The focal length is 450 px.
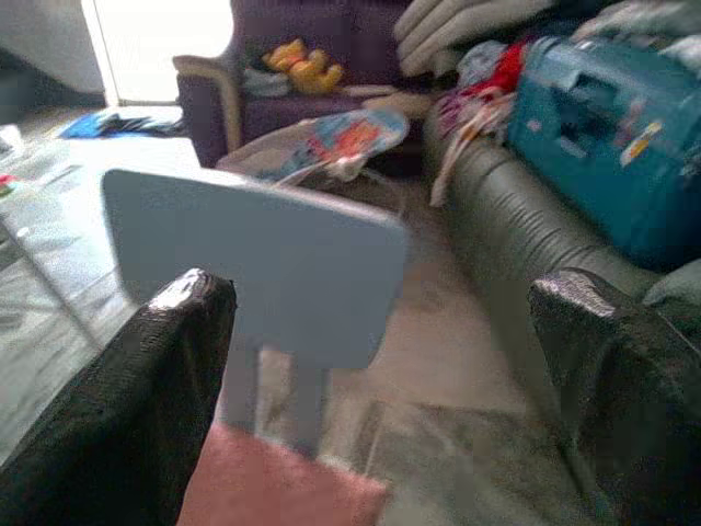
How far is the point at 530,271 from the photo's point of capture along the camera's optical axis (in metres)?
0.812

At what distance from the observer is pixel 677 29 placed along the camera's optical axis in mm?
811

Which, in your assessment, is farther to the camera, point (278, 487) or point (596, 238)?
point (596, 238)

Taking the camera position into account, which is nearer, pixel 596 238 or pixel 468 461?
pixel 596 238

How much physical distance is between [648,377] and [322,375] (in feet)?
1.471

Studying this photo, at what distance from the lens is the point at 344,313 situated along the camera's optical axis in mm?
444

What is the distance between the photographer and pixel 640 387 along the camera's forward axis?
0.065 meters

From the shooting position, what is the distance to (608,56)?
0.798 meters

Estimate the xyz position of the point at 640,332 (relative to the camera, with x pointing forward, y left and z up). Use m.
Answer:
(0.070, -0.046, -0.012)

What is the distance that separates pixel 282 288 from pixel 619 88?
0.637 m

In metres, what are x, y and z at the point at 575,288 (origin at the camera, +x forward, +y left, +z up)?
(0.090, -0.046, -0.006)

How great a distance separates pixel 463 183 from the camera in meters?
1.125

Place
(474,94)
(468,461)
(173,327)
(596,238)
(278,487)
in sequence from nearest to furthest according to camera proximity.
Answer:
(173,327)
(278,487)
(596,238)
(468,461)
(474,94)

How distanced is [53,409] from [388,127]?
1.433 meters

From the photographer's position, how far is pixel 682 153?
578 millimetres

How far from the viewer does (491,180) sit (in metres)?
1.014

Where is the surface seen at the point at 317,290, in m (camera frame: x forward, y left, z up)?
(0.445, 0.033, -0.033)

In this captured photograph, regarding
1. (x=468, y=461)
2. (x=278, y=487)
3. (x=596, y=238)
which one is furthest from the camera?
(x=468, y=461)

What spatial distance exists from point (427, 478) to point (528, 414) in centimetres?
26.0

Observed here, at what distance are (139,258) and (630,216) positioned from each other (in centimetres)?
67.4

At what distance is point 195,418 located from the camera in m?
0.075

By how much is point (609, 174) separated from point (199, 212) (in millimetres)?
633

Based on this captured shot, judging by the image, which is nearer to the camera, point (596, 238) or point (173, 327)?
point (173, 327)
